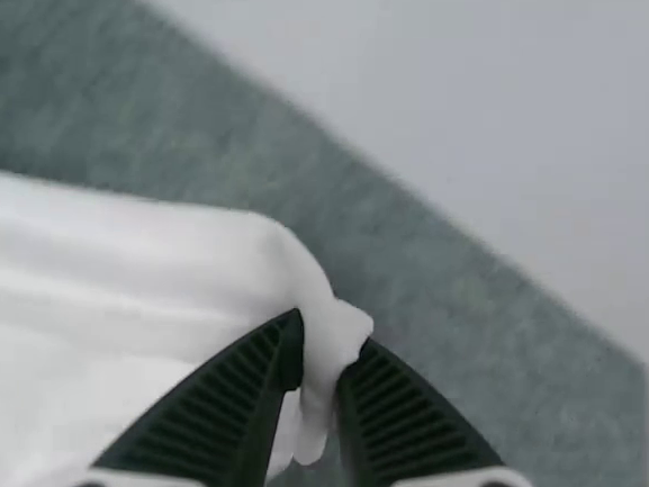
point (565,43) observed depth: 23.2 cm
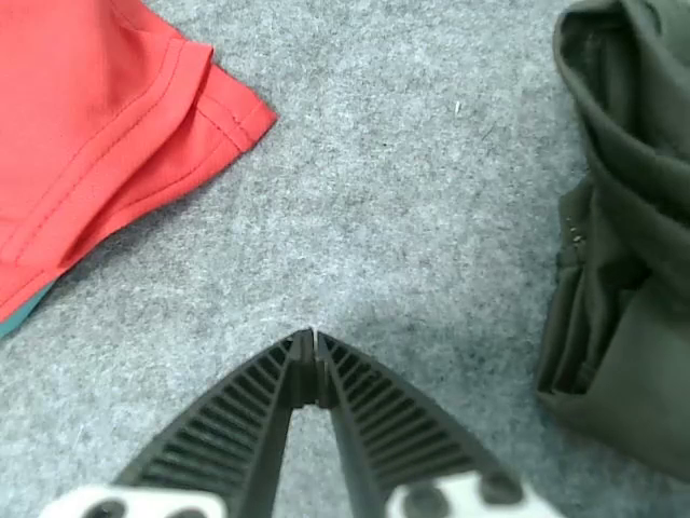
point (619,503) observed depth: 13.4 cm
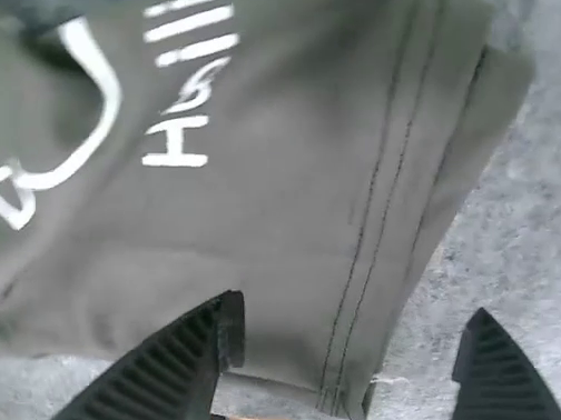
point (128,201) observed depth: 16.3 cm
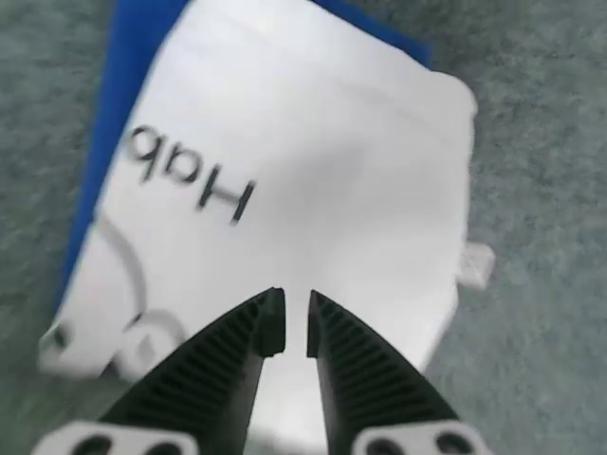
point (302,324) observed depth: 22.3 cm
